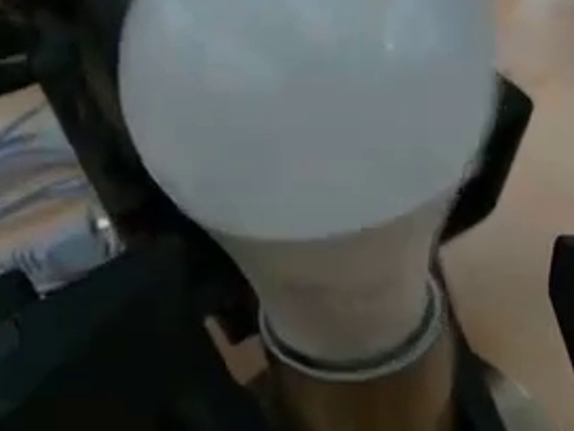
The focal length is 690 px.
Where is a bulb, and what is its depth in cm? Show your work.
Pixel: (309, 41)
Endpoints: (120, 49), (467, 170)
Span in pixels = √((467 − 120)² + (170 − 49)²) = 367 px
Actual span ≈ 5.0 cm
Depth = focal length × actual span ÷ span in pixels = 690 × 5.0 ÷ 367 = 9.4 cm
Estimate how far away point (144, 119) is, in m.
0.09
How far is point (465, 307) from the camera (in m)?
0.24
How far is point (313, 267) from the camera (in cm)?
9.8
